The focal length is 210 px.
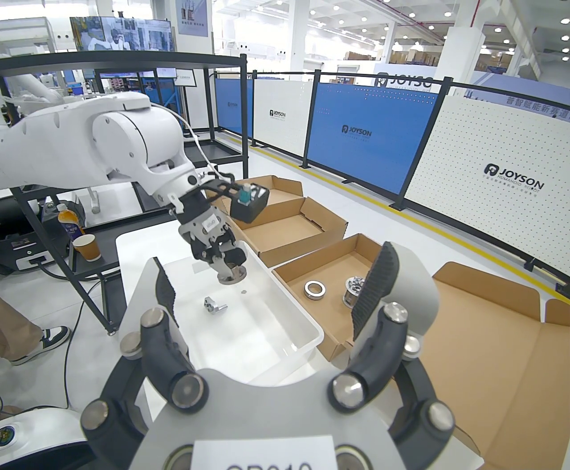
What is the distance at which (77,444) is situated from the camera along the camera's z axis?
1.417 feet

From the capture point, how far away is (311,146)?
2524mm

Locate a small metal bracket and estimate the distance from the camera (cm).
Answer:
[213,306], 44.1 cm

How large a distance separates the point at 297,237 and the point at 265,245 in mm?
106

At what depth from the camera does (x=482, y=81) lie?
3274 millimetres

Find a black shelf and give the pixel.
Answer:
(95, 230)

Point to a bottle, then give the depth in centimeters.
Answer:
(70, 222), 78.5 centimeters

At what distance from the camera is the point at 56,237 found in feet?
3.575

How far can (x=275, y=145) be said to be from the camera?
9.841 ft

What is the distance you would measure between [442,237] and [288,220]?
149.2 centimetres

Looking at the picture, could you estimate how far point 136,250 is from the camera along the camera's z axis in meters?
0.582

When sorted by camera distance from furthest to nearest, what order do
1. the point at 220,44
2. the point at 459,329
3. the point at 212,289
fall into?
the point at 220,44
the point at 212,289
the point at 459,329

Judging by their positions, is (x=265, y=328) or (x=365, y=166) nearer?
(x=265, y=328)

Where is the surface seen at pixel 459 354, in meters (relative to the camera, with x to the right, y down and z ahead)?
(0.264, 0.178, 0.298)

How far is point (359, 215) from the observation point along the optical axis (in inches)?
70.11

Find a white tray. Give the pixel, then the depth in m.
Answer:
(307, 330), 0.372 m

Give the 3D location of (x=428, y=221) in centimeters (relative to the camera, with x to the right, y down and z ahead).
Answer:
(127.9, -9.8, 179.5)

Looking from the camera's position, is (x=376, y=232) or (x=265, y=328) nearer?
(x=265, y=328)

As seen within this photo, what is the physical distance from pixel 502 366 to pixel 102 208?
2.278m

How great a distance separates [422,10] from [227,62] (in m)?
5.542

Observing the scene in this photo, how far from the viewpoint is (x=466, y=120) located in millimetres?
1370
